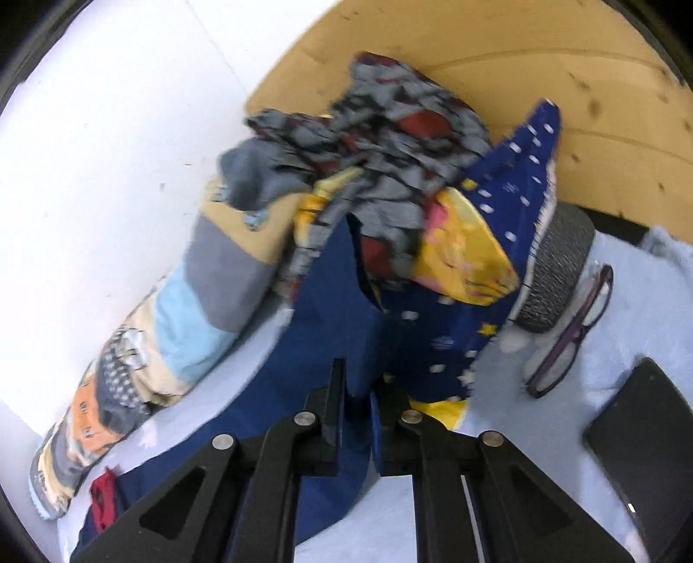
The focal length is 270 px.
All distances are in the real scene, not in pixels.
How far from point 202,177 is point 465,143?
2.878 ft

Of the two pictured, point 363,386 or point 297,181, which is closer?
point 363,386

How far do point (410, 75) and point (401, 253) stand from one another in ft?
0.842

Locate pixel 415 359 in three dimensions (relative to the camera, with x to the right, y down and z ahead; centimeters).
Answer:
(4.3, 4.3, 17.4)

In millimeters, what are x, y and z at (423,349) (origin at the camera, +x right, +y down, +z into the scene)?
(48, 36, 173)

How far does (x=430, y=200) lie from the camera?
0.647 feet

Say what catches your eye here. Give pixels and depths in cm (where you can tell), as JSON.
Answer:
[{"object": "grey roll", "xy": [555, 269], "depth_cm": 17.0}, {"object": "dark phone", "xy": [641, 438]}, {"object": "wooden headboard", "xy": [542, 56]}]

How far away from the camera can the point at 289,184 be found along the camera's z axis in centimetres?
29.6

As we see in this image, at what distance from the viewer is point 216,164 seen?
2.574 ft

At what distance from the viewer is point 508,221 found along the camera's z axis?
0.577 ft

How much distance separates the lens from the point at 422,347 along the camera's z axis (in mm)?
173

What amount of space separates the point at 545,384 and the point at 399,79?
0.358 metres

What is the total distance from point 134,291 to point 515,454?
1.088m

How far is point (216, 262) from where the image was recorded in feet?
1.099

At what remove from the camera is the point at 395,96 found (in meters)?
0.253

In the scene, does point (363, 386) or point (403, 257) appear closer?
point (363, 386)

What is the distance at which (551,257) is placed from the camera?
17.3 centimetres
